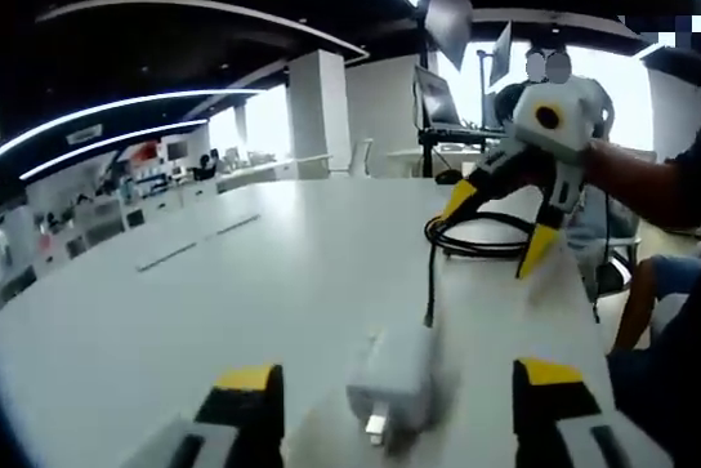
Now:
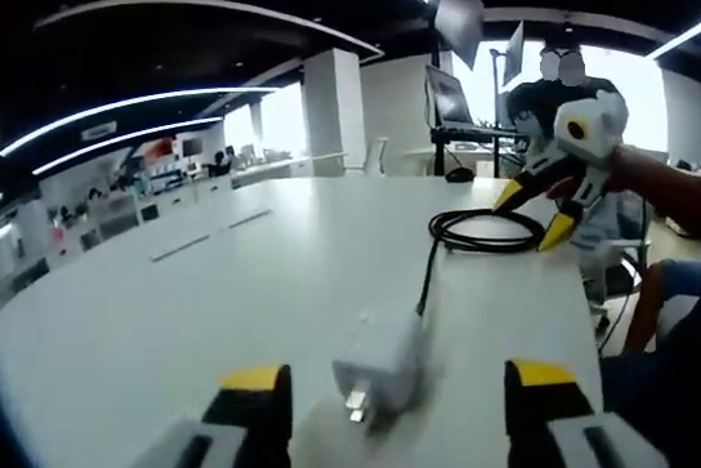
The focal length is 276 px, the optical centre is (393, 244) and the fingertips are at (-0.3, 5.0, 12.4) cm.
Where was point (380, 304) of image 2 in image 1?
[384, 315]
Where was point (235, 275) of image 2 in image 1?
[225, 284]
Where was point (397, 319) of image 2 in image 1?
[409, 335]
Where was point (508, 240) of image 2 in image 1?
[507, 244]
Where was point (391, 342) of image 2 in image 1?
[406, 361]
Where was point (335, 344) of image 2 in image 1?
[339, 356]
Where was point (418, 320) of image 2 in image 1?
[428, 333]
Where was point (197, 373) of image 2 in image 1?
[191, 377]
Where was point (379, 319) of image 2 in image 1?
[390, 337]
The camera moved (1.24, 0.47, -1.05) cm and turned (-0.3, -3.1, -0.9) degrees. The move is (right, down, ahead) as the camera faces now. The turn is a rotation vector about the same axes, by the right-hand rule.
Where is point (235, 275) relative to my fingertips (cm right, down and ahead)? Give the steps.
In image 1: (225, 284)
Lens distortion: too large to triangulate
Depth ≈ 29.2 cm
Right of the camera ≈ -19.1 cm
Down from the camera ≈ 3.7 cm
Offset = (right, down, depth) − fingertips = (-19.1, 3.7, 29.2) − (-0.3, 5.0, 12.4) = (-18.8, -1.3, 16.8) cm
Between the fingers? no
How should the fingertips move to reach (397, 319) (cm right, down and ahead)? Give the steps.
In image 1: (409, 335)
Lens distortion: small
Without the rotation = (409, 335) rotated by (0.3, 3.1, 0.9) degrees = (423, 334)
Shift in x = 423 − 397 = 26 px
Pixels from centre = 423 − 393 = 30 px
Depth = (focal length × move right − pixels from centre × move ahead) / shift = (276 × 1.24 − 30 × (-1.05)) / 26 = (342.24 − (-31.5)) / 26 = 373.74 / 26 = 14.4 cm
Right of the camera = (x − centre x) × depth / focal length = (397 − 393) × 14.4 / 276 = 0.2 cm
Down from the camera = (y − centre y) × depth / focal length = (319 − 244) × 14.4 / 276 = 3.9 cm
Offset = (right, down, depth) − fingertips = (0.2, 3.9, 14.4) − (-0.3, 5.0, 12.4) = (0.5, -1.1, 2.0) cm
Between the fingers? no
